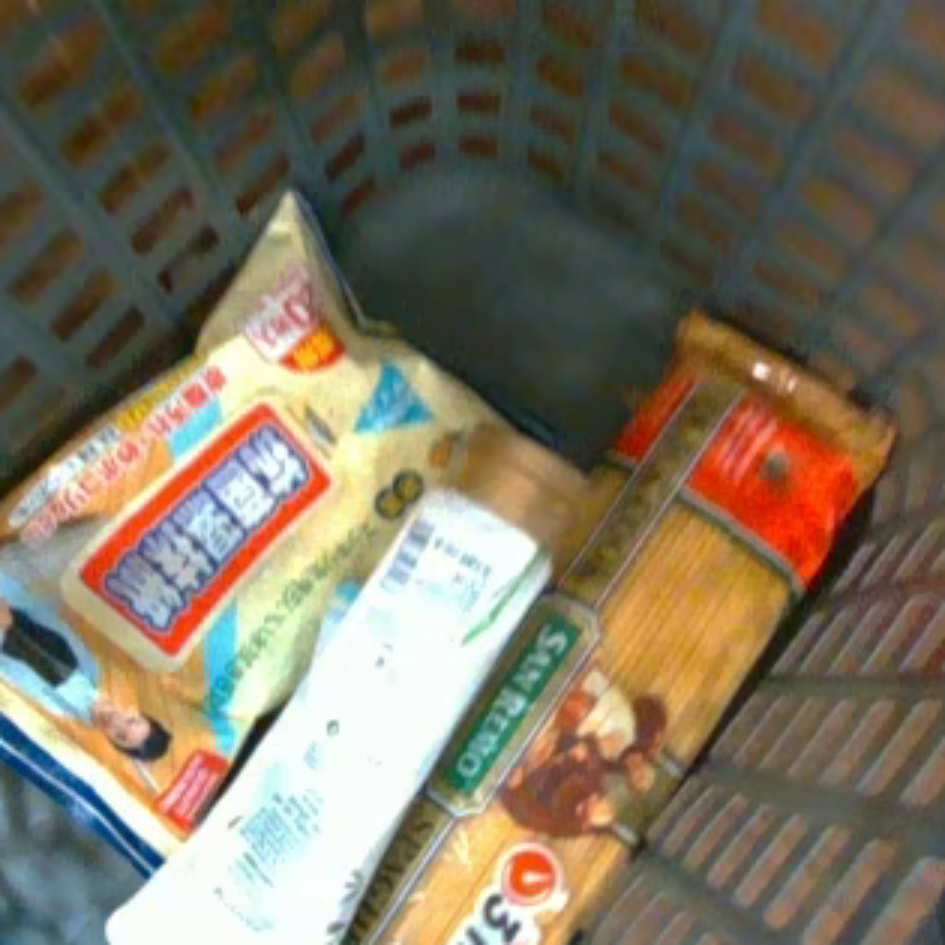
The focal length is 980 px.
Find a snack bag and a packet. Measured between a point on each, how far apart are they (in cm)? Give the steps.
Snack bag: pixel (103, 625), depth ≈ 30.4 cm
Packet: pixel (730, 481), depth ≈ 33.5 cm
Difference across the image ≈ 20.9 cm
Depth difference = 33.5 − 30.4 = 3.1 cm
Total distance = √(difference across the image² + depth difference²) = √(20.9² + 3.1²) = 21.1 cm
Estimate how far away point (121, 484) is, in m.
0.308
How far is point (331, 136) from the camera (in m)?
0.327
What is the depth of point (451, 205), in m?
0.382
